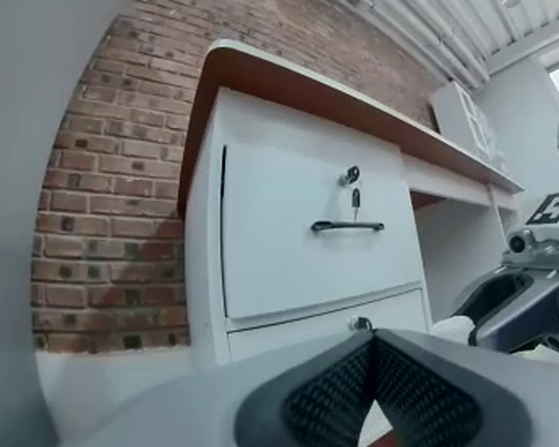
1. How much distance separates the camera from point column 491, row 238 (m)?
I'd say 0.604 m.
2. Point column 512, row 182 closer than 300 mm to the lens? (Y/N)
N.
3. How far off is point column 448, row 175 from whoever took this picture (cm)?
Approximately 51.1 cm.
